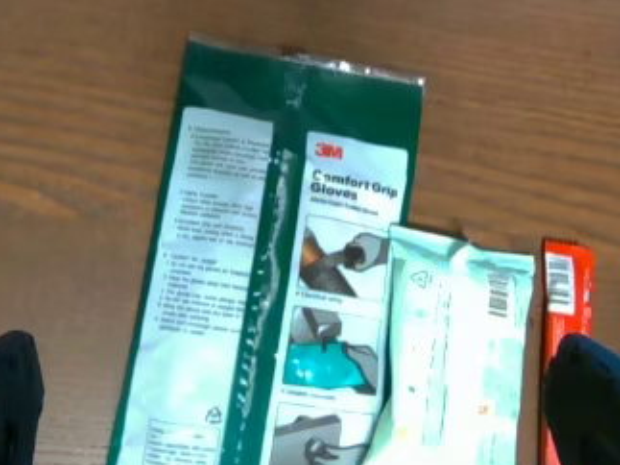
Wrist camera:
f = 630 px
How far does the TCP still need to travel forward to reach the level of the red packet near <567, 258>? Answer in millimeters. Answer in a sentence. Moving straight along its axis, the tool tip reaches the level of the red packet near <567, 258> after 221 millimeters.
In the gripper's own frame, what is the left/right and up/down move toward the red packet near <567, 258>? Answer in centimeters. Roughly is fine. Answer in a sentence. The in-plane displacement from the gripper axis to the red packet near <567, 258> amounts to 16 centimeters to the right and 14 centimeters down.
